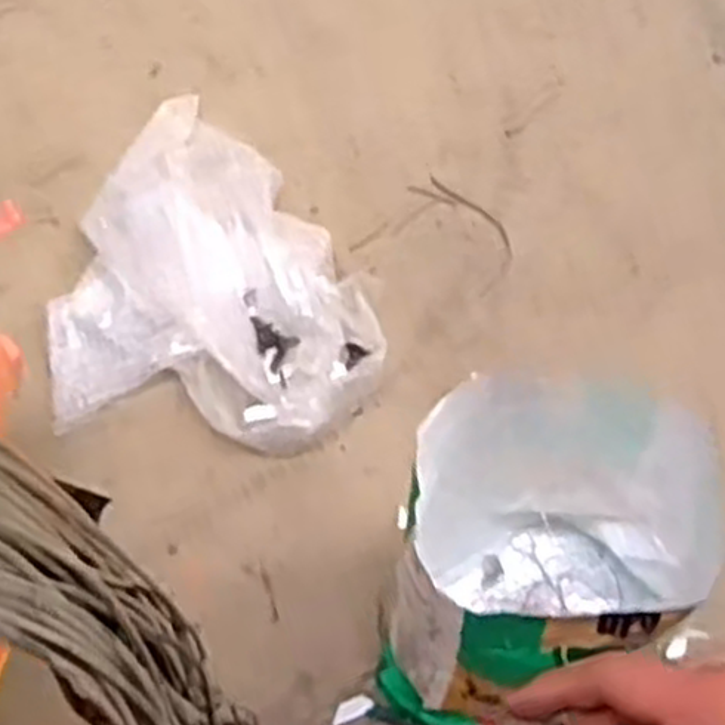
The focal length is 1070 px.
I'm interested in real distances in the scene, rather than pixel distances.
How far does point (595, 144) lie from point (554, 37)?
0.205 m

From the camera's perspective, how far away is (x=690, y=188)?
1247mm

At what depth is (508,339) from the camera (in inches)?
45.26

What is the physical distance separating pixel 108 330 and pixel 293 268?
7.97 inches

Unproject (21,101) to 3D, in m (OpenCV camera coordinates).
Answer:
(-0.430, -0.331, 1.399)

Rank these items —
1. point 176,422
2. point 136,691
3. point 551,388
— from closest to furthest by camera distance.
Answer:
1. point 136,691
2. point 551,388
3. point 176,422

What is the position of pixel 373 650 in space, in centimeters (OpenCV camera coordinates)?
(1.1, 25.6, 95.8)

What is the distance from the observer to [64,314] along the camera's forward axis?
3.728ft

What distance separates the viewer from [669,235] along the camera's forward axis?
3.951ft

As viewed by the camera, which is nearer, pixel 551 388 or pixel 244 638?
pixel 551 388

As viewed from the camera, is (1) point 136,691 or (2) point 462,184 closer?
(1) point 136,691

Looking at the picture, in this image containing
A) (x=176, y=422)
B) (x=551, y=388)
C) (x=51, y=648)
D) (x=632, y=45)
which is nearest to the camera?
(x=51, y=648)

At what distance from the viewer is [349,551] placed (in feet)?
3.351

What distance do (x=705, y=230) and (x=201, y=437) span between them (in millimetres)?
612

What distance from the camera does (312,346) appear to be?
1.141 m

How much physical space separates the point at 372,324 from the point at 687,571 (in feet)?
1.427

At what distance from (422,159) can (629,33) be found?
36.2cm

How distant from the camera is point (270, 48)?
4.806 feet

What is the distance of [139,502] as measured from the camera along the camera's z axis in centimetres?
104.8

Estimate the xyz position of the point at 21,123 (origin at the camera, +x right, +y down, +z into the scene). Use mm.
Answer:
(-421, -297, 1372)

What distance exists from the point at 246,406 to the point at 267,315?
11.8 cm

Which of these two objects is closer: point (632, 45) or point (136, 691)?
point (136, 691)

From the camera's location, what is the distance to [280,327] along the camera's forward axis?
1.152m
